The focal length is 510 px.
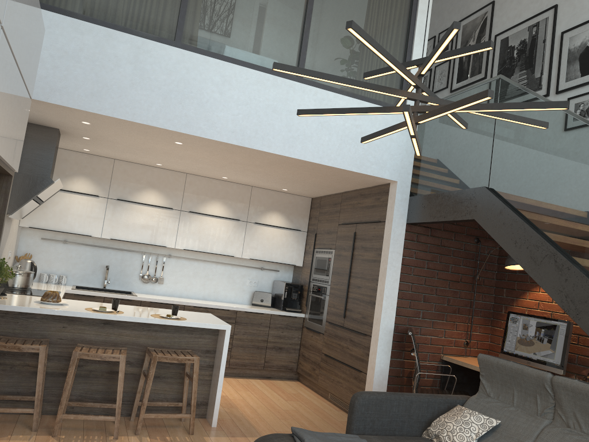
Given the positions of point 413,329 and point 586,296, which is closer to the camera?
point 586,296

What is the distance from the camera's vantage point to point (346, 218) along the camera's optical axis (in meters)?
5.94

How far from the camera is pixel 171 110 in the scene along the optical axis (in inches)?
167

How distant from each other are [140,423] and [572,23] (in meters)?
5.40

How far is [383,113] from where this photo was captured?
212 centimetres

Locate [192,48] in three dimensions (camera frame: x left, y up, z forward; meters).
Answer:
(0.87, 1.48, 4.36)

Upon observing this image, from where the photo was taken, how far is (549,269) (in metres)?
3.43

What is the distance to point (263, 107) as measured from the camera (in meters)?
4.55

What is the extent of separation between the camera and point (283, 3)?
186 inches

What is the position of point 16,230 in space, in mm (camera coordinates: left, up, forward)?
(3035, -104, 5579)

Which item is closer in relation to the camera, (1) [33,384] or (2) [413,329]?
(1) [33,384]

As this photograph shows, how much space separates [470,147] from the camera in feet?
14.6

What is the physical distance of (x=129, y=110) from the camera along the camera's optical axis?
413cm

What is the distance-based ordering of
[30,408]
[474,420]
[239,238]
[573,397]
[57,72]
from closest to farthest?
[573,397] → [474,420] → [30,408] → [57,72] → [239,238]

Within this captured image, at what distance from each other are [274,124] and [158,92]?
1.03m

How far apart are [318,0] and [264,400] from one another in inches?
159

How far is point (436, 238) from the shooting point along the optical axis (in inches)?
205

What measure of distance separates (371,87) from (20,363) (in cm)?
352

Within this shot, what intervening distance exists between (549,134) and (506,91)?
0.65 m

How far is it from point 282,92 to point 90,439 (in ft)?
10.5

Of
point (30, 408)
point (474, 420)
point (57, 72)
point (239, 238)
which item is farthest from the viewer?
point (239, 238)

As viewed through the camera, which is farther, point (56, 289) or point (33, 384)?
point (56, 289)

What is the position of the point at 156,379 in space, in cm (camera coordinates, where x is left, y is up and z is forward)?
(117, -135, 434)
